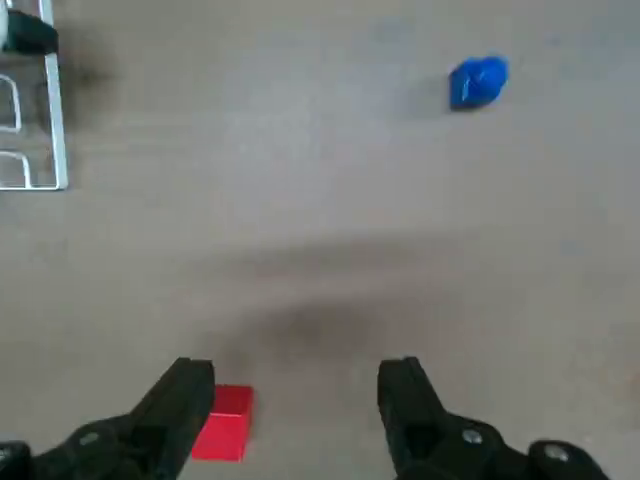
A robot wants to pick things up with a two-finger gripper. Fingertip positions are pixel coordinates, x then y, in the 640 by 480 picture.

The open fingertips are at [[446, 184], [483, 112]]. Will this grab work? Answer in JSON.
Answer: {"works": false, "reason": "misses"}

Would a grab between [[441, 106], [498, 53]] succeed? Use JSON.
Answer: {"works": true}

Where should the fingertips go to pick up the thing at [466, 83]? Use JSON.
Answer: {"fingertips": [[442, 46], [501, 121]]}

